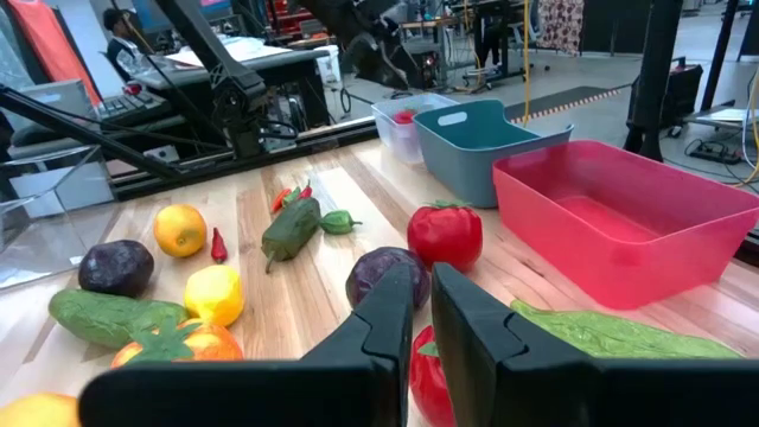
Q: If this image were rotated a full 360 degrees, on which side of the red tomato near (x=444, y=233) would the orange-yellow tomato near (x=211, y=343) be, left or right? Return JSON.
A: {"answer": "left"}
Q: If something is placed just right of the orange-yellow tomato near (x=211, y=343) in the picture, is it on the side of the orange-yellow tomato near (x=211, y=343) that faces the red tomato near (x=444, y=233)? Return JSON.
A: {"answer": "yes"}
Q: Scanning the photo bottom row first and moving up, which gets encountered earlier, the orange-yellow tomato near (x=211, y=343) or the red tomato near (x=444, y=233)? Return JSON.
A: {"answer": "the orange-yellow tomato"}
